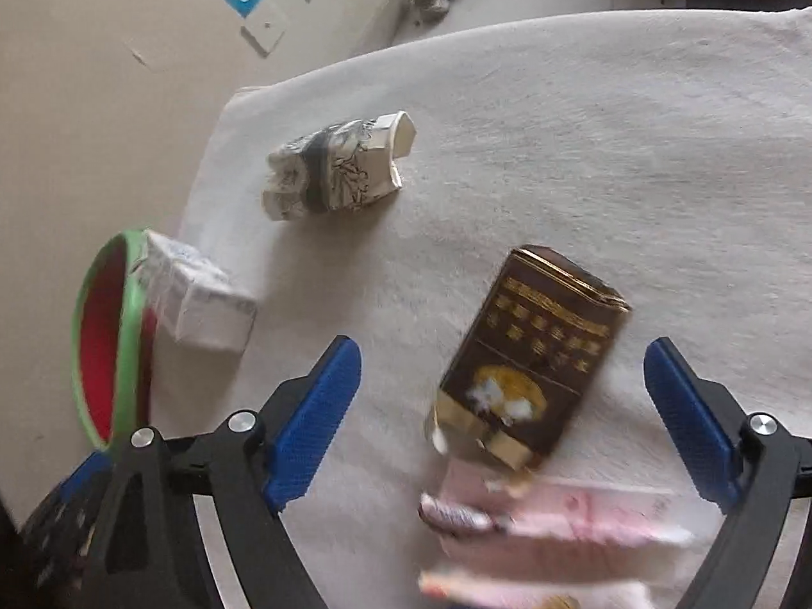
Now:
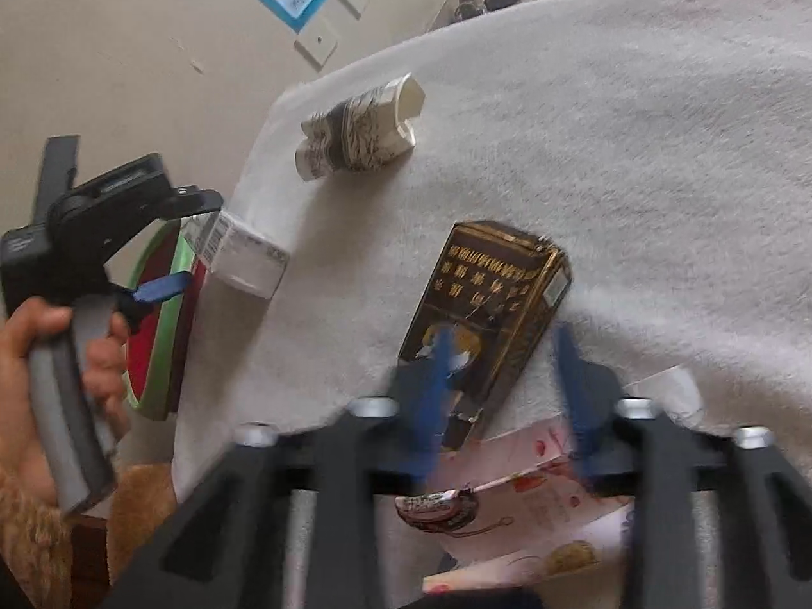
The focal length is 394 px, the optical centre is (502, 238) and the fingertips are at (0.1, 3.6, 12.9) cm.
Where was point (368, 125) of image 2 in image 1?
[354, 172]
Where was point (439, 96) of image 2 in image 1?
[425, 128]
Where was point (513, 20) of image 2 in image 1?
[504, 43]
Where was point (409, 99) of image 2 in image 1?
[400, 140]
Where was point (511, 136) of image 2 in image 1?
[516, 191]
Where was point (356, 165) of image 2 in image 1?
[335, 210]
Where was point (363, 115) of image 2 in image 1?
[348, 159]
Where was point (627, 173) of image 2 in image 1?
[644, 245]
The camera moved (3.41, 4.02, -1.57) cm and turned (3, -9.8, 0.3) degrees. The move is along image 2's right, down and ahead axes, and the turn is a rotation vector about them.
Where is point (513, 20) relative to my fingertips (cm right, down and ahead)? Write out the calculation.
Same point in image 1: (504, 43)
Lens distortion: noticeable, but triangulation still works here
Corrected for the turn = (504, 43) rotated by (-3, 9.8, -0.3) degrees = (570, 65)
Shift in x = 570 - 513 = 57 px
Pixels from centre = 570 - 502 = 68 px
Depth = (focal length * move right - pixels from centre * move ahead) / shift = (394 * 3.41 - 68 * (-1.57)) / 57 = (1343.54 - (-106.76)) / 57 = 1450.3 / 57 = 25.4 cm
Right of the camera ~ 0.8 cm
Down from the camera ~ -15.8 cm
Offset = (right, down, depth) - fingertips = (0.8, -15.8, 25.4) - (0.1, 3.6, 12.9) = (0.7, -19.4, 12.5) cm
Would closing now pinch that exact spot? no
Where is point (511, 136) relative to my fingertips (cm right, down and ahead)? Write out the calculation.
Same point in image 1: (516, 191)
Lens distortion: small
Corrected for the turn = (516, 191) rotated by (-3, 9.8, -0.3) degrees = (584, 211)
Shift in y = 211 - 136 = 75 px
Pixels from centre = 211 - 238 = -27 px
Depth = (focal length * move down - pixels from centre * move ahead) / shift = (394 * 4.02 - (-27) * (-1.57)) / 75 = (1583.88 - 42.39) / 75 = 1541.49 / 75 = 20.6 cm
Right of the camera = (x - centre x) * depth / focal length = (511 - 502) * 20.6 / 394 = 0.5 cm
Down from the camera = (y - centre y) * depth / focal length = (136 - 238) * 20.6 / 394 = -5.3 cm
Offset = (right, down, depth) - fingertips = (0.5, -5.3, 20.6) - (0.1, 3.6, 12.9) = (0.4, -8.9, 7.7) cm
Would closing now pinch that exact spot? no
